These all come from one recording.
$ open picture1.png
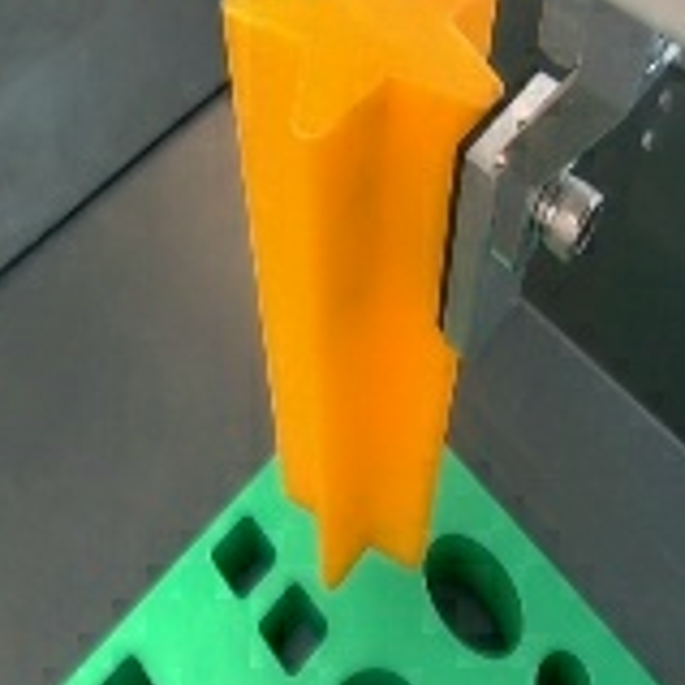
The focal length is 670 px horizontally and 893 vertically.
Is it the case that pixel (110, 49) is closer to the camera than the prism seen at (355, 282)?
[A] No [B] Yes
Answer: A
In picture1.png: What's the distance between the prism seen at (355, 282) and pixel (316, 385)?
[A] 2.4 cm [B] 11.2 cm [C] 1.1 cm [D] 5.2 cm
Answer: A
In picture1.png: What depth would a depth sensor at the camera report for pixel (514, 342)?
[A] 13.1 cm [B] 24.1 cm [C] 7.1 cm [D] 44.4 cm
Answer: D
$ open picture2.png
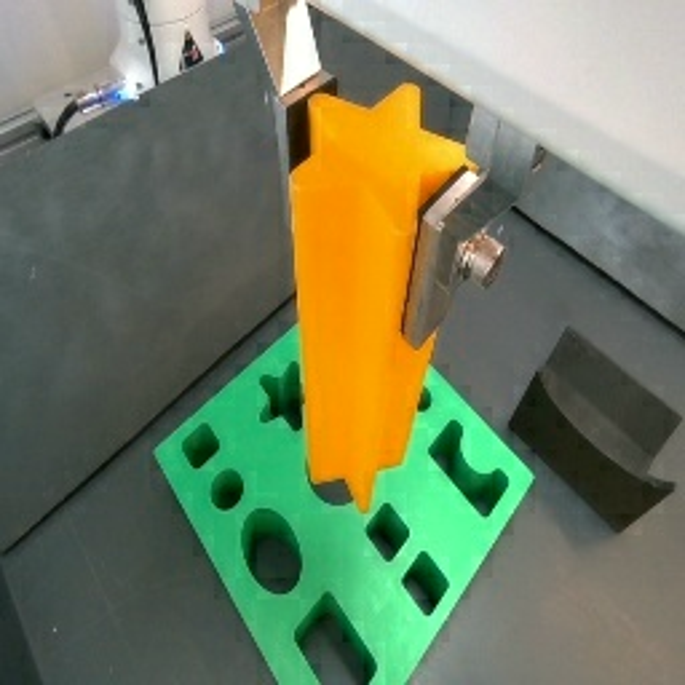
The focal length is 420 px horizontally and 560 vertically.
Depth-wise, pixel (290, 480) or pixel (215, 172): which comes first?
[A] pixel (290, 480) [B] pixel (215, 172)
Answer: A
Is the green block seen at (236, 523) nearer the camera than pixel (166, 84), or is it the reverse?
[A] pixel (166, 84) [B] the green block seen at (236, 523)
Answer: B
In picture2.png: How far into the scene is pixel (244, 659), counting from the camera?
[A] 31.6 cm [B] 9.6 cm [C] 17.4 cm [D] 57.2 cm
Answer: A
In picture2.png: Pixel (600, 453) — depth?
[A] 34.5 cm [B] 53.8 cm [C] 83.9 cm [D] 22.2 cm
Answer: A
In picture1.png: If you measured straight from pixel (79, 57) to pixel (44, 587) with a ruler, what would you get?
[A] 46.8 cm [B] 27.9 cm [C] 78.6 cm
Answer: B
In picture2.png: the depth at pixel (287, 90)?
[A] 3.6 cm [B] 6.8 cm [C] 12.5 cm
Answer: C
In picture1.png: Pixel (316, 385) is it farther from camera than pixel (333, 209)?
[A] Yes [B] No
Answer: A
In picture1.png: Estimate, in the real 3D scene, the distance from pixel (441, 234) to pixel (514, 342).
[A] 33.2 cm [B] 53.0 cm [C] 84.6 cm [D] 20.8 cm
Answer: A
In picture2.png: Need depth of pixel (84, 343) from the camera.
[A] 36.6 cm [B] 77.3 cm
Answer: A
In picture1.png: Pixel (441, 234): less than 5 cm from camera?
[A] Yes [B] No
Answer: B
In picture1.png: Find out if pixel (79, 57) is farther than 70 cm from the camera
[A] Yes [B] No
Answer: B
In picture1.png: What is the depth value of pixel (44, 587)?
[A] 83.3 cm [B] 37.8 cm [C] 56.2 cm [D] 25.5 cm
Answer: B
